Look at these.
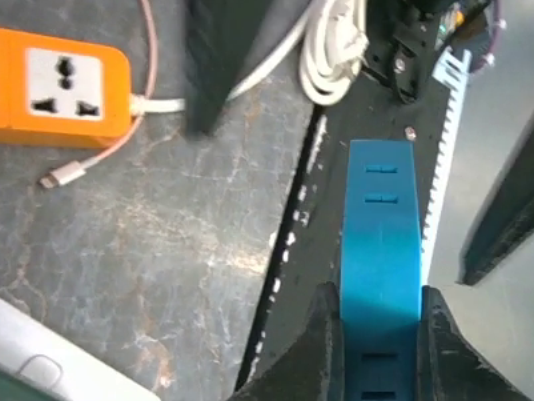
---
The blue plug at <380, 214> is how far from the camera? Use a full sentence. In this image, the depth of the blue plug at <380, 214> is roughly 12.4cm.
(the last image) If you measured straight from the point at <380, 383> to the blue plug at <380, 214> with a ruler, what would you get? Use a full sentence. The point at <380, 383> and the blue plug at <380, 214> are 4.2cm apart.
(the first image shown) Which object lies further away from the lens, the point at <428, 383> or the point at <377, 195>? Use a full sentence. Between the point at <428, 383> and the point at <377, 195>, the object deeper in the scene is the point at <377, 195>.
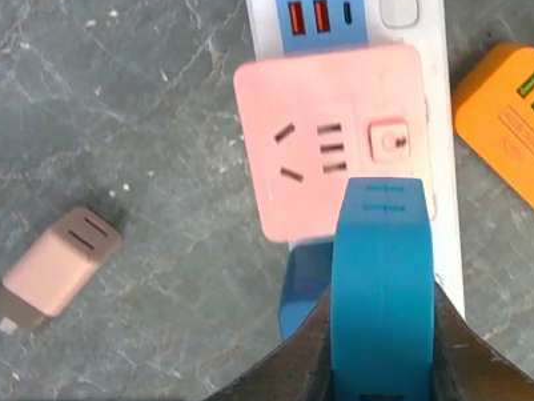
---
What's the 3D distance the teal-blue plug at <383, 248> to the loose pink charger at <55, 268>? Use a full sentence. The teal-blue plug at <383, 248> and the loose pink charger at <55, 268> are 20.1cm apart.
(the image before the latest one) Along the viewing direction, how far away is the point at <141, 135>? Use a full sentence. Looking through the camera, the point at <141, 135> is about 36.2cm away.
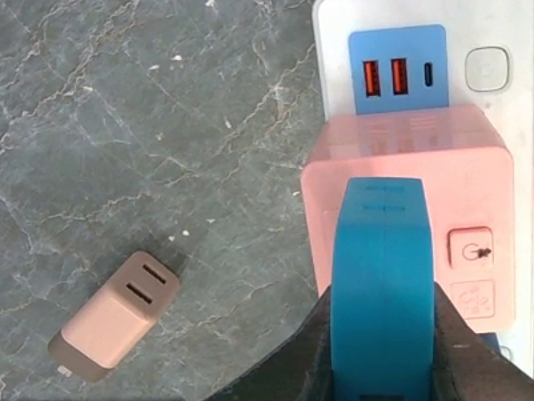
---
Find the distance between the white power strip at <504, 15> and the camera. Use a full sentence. The white power strip at <504, 15> sits 18.7cm from the camera.
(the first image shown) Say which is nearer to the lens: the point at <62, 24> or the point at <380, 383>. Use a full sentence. Measured from the camera, the closer of the point at <62, 24> and the point at <380, 383> is the point at <380, 383>.
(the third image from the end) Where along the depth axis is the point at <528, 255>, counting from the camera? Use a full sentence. Measured from the camera, the point at <528, 255> is 50.6cm away.
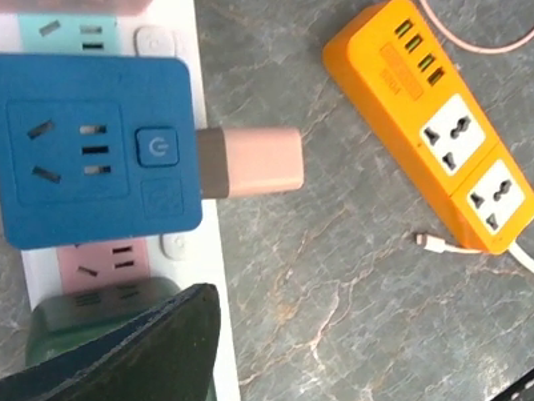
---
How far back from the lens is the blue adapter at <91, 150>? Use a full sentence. Relative to the camera, the blue adapter at <91, 150> sits at a depth of 19.8cm.
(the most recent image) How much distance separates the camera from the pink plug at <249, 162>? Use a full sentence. The pink plug at <249, 162> appears at a camera distance of 22.7cm.
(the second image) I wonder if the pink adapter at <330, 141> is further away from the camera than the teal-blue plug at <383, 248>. yes
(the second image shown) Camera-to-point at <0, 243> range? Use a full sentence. The estimated depth of the point at <0, 243> from the camera is 30.6cm.
